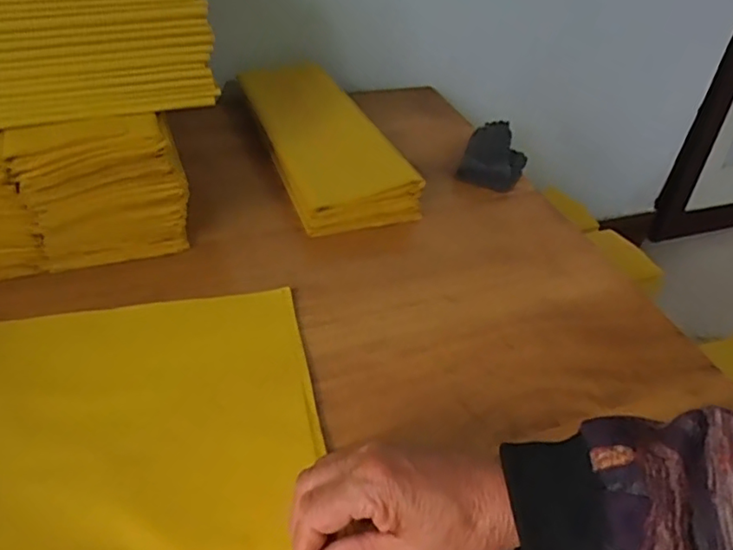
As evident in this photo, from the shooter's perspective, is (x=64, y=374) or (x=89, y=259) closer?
(x=64, y=374)

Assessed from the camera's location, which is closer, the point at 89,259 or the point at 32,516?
the point at 32,516

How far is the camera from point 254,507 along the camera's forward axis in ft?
1.223

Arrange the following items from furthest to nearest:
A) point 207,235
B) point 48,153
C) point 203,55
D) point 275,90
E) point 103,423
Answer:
point 275,90
point 207,235
point 203,55
point 48,153
point 103,423

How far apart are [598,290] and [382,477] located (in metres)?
0.350

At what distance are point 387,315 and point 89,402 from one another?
0.803ft

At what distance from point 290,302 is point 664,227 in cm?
118.4

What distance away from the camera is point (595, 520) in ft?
0.946

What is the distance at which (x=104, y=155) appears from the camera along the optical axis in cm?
47.3

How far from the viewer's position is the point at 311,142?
652 millimetres

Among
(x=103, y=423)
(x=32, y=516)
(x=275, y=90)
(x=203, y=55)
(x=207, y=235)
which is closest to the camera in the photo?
(x=32, y=516)

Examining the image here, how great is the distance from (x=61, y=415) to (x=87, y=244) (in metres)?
0.178

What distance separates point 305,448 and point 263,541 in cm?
6.7

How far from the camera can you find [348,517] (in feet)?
0.974

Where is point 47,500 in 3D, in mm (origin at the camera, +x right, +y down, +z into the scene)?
(-195, 137, 363)

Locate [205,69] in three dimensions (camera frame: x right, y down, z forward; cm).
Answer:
(-14.0, -17.8, 51.6)

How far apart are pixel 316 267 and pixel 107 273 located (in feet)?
0.626

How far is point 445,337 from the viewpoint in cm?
50.4

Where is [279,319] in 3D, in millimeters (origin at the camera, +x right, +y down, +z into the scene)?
(-73, 37, 495)

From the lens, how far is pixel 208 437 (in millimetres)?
409

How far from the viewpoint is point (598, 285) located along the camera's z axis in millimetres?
565

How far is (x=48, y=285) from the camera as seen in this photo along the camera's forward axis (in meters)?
0.526

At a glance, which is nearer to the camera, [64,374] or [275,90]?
[64,374]
